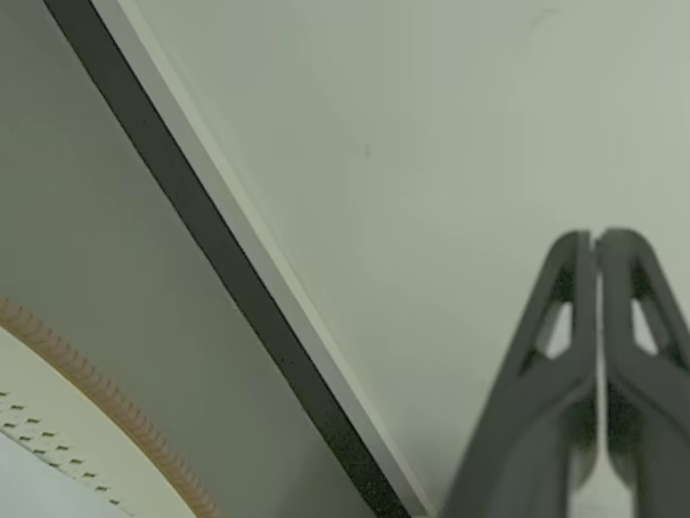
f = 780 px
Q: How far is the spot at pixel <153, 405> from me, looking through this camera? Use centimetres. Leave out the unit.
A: 71.6
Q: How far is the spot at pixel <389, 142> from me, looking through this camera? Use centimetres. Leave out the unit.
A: 65.5
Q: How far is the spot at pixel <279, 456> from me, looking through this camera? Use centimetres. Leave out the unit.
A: 83.8
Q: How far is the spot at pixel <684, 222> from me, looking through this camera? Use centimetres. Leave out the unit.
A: 60.0
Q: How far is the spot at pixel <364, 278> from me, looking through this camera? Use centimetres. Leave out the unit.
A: 75.3
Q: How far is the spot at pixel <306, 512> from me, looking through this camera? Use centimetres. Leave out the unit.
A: 85.7
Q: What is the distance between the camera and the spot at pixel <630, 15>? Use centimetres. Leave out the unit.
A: 51.9
